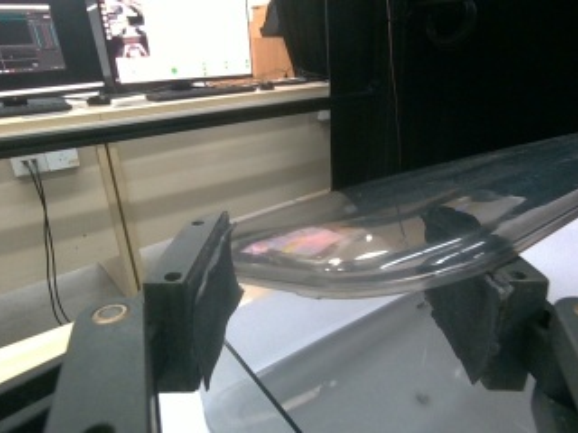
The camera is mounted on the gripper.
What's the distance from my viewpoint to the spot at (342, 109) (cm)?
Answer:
134
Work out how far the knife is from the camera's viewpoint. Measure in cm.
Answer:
not in the image
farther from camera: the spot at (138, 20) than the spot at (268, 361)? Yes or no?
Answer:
yes
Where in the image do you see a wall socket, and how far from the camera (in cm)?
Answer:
(44, 163), 113 centimeters
